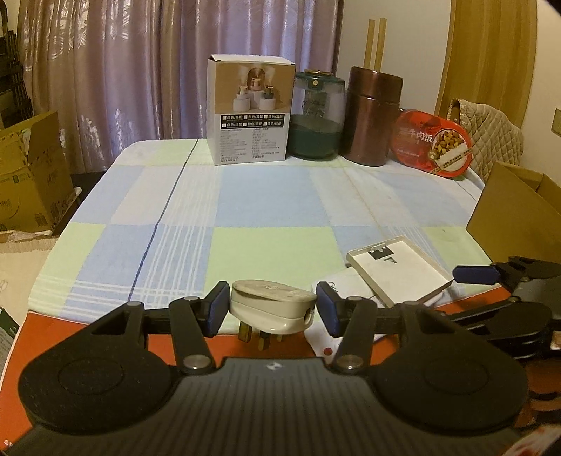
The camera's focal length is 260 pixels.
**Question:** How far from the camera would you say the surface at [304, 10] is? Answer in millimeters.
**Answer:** That's 978 millimeters.

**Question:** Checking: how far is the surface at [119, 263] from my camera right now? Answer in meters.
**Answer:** 0.247 meters or so.

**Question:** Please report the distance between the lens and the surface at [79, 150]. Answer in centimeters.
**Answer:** I'd say 119.2 centimeters.

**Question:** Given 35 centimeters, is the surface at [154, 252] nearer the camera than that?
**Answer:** Yes.

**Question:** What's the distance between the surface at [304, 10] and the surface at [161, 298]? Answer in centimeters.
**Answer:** They're about 138.0 centimeters apart.

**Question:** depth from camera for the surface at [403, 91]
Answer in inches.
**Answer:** Roughly 26.9 inches.

